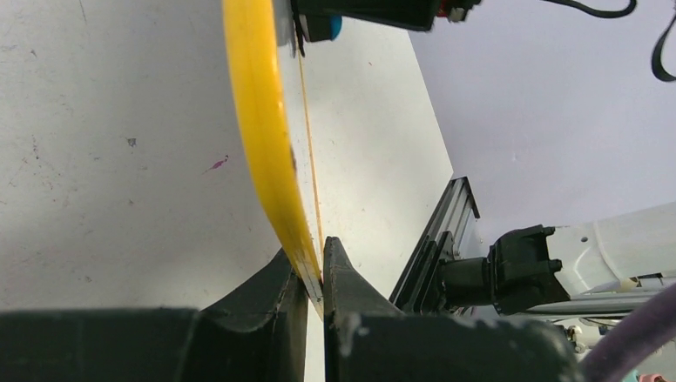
Prompt: From this vantage point, how far off is the point at [336, 156] (centimeters)? Digits only.
Response: 35.6

Prompt: Tell me how far it is between the point at [173, 132] and the point at [456, 70]. Give it in centimeters. Digits only.
Response: 58.9

Prompt: How much farther away does the point at [456, 70] sit than the point at [170, 229] (centimeters)? Digits only.
Response: 48.6

Prompt: The point at [452, 273] or the point at [652, 179]: which one is farther away from the camera?
Response: point at [652, 179]

Prompt: Does the point at [283, 159] appear closer to the camera than the point at [173, 132] in this picture? True or false?
Response: True.

